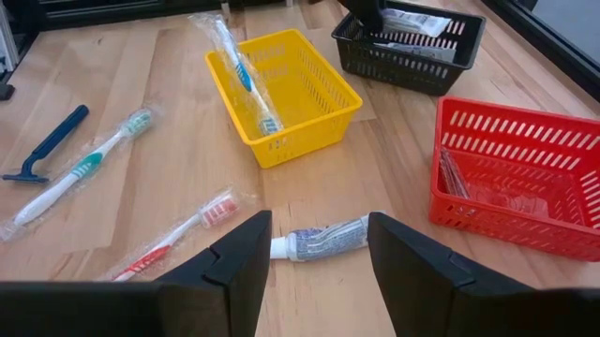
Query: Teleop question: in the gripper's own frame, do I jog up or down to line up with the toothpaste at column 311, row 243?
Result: Move down.
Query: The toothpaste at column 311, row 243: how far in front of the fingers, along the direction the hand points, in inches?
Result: 4.2 inches in the pointing direction.
